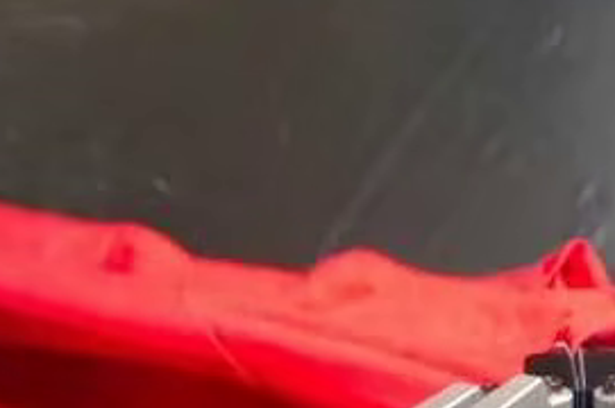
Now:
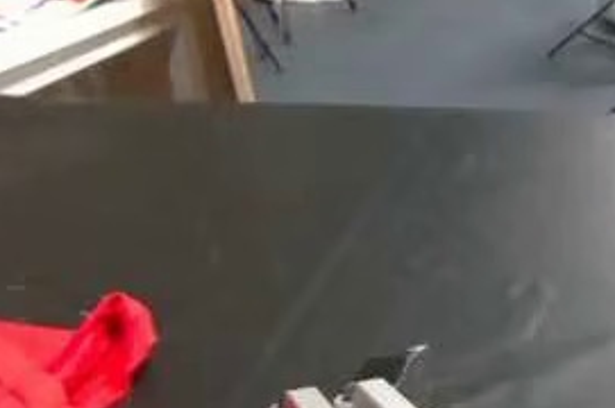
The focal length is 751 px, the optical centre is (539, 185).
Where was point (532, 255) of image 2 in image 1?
[608, 154]
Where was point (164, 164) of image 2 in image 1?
[244, 21]
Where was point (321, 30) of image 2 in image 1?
out of view
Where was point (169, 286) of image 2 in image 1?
[239, 159]
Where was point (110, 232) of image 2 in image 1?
[188, 94]
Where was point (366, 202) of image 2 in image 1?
[441, 79]
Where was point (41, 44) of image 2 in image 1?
out of view
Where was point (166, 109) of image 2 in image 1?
out of view
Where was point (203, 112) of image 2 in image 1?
out of view
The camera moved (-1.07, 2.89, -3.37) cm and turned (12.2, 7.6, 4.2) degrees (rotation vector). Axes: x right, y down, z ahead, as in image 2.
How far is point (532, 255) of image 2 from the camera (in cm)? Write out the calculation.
In image 1: (608, 154)
Lens distortion: small
Without the rotation = (608, 154) rotated by (-12.2, -7.6, -4.2) degrees = (512, 314)
Parallax in y = 314 - 255 = 59 px
Pixels from centre = 314 - 185 = 129 px
Depth = (focal length × move down - pixels from centre × move ahead) / parallax = (751 × 2.89 - 129 × (-3.37)) / 59 = (2170.39 - (-434.73)) / 59 = 2605.12 / 59 = 44.2 cm
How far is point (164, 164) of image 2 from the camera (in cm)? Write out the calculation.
In image 1: (244, 21)
Lens distortion: small
Without the rotation = (244, 21) rotated by (-12.2, -7.6, -4.2) degrees = (124, 205)
Parallax in y = 205 - 164 = 41 px
Pixels from centre = 205 - 185 = 20 px
Depth = (focal length × move down - pixels from centre × move ahead) / parallax = (751 × 2.89 - 20 × (-3.37)) / 41 = (2170.39 - (-67.4)) / 41 = 2237.79 / 41 = 54.6 cm
